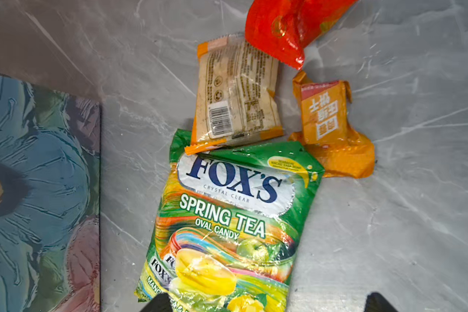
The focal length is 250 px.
If the photo were cut along a vertical line running between the large green packet at (x=237, y=196) and the overlapping orange-edged packet at (x=338, y=145), which piece would hold the large green packet at (x=237, y=196), the left or right one? Answer in JSON.
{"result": "left"}
From the camera's view, which side of the overlapping orange-edged packet at (x=338, y=145) faces away from the large green packet at (x=237, y=196), left or right, so a sideways reach there won't hit the large green packet at (x=237, y=196)? Answer in JSON.
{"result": "right"}
